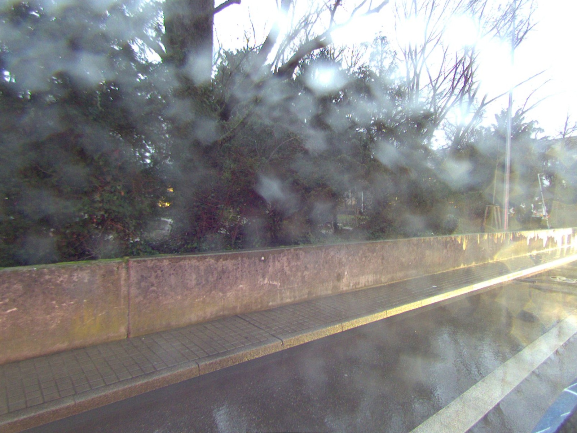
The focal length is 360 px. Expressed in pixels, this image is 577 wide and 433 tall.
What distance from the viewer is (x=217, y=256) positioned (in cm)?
647

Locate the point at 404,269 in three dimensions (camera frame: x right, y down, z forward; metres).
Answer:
(2.35, 1.03, 7.30)

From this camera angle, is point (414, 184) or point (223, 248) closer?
point (223, 248)

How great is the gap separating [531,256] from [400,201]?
17.2 feet

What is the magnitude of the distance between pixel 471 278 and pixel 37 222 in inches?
319

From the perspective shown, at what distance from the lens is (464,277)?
7859 mm

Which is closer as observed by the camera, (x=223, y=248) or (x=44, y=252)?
(x=44, y=252)

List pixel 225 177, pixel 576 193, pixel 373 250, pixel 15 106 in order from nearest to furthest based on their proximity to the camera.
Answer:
pixel 15 106 < pixel 373 250 < pixel 225 177 < pixel 576 193

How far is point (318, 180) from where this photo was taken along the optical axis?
7231 millimetres

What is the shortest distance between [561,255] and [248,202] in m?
11.1

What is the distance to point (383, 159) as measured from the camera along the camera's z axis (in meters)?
9.22

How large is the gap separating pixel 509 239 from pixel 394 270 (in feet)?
20.4

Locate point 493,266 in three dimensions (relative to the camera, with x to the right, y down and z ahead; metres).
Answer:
(5.29, 1.24, 9.27)

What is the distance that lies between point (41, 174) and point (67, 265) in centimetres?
128

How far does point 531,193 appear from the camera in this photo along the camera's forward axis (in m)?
20.5

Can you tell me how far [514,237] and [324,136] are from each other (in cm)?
698

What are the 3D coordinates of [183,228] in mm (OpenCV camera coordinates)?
(-2381, 259, 8153)

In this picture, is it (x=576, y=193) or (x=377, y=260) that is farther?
(x=576, y=193)

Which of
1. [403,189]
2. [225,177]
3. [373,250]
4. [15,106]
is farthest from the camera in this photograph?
[403,189]

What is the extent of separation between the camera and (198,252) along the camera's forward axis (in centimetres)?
622

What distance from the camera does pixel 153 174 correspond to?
18.9 feet

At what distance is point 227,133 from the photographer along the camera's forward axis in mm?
9765

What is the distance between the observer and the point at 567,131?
22.5 metres
